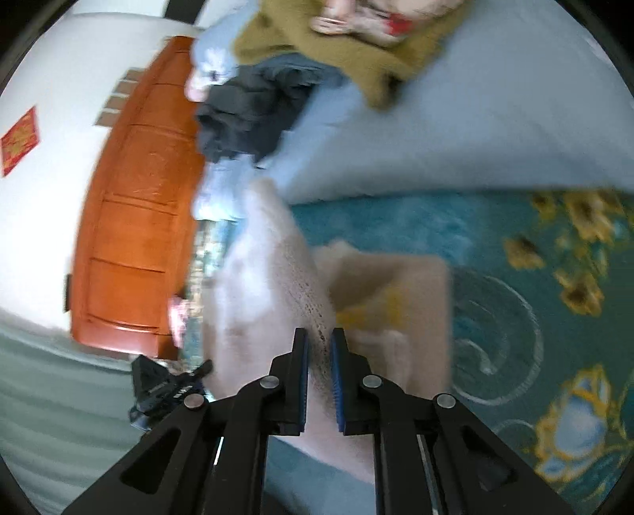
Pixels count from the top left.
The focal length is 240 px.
What depth would a depth sensor at the camera report for the spot at [380, 219]?
Answer:
In camera coordinates, the spot at [380, 219] has a depth of 23.3 cm.
the depth at the spot at [241, 168]?
Answer:
Along the camera's viewing axis, the spot at [241, 168] is 46.5 cm out.
Determine whether the spot at [167, 167] or the spot at [400, 332] is closer to the camera.
Answer:
Of the two, the spot at [167, 167] and the spot at [400, 332], the one nearest the camera is the spot at [400, 332].
Tell me the distance from the viewpoint to the spot at [459, 230].
Answer:
The photo places the spot at [459, 230] at a depth of 16.6 cm.
How far does the spot at [199, 165] lie from the point of view of this shot?
Answer:
The spot at [199, 165] is at a depth of 95.1 cm.
Checking: how far is the spot at [147, 277] from my camera right now?
Answer:
The spot at [147, 277] has a depth from the camera of 89.4 cm.
Distance between the spot at [459, 230] and the spot at [147, 277] please
Answer:
The 3D distance between the spot at [459, 230] and the spot at [147, 277] comes to 112.5 cm.
